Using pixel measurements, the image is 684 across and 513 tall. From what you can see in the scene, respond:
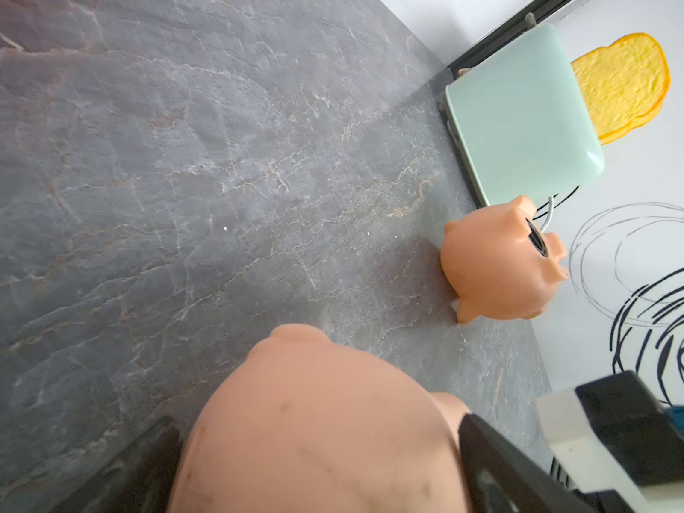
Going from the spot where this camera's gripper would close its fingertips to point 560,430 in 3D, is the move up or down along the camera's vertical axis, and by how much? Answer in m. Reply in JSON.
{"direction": "down", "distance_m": 0.024}

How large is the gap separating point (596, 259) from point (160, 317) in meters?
0.72

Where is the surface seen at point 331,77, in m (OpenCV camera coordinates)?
(-0.012, -0.163, 0.281)

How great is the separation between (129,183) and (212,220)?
4.0 cm

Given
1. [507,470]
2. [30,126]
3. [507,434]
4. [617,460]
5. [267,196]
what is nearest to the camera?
[507,470]

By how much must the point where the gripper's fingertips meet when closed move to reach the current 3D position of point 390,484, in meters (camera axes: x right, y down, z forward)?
(0.021, 0.003, -0.021)

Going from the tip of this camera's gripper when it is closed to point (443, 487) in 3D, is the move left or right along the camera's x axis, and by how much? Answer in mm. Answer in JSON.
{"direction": "right", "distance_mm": 35}

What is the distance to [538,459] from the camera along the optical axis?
434 millimetres

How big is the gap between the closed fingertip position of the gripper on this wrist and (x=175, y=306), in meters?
0.08

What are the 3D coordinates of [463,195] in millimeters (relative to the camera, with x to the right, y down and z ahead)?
(196, -93, 492)

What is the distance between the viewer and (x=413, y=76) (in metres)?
0.47

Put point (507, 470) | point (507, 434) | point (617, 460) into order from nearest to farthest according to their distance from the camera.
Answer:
1. point (507, 470)
2. point (617, 460)
3. point (507, 434)

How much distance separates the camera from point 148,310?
0.12 m

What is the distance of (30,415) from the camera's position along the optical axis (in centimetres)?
8.5

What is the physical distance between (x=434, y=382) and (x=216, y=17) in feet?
1.07

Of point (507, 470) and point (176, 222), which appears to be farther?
point (176, 222)

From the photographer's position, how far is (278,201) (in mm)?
190

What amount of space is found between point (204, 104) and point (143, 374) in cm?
14.2

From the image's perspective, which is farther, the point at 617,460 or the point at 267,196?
the point at 267,196

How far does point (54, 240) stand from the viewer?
0.10 m

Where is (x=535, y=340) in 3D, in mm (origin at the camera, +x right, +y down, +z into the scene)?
(372, 153, 593)

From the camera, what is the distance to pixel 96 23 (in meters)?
0.13

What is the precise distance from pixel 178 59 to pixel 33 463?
0.19 meters

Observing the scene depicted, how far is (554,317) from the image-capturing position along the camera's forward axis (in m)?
0.63

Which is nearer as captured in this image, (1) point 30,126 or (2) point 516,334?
(1) point 30,126

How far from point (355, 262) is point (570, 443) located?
15.3 cm

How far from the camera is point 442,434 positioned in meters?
0.09
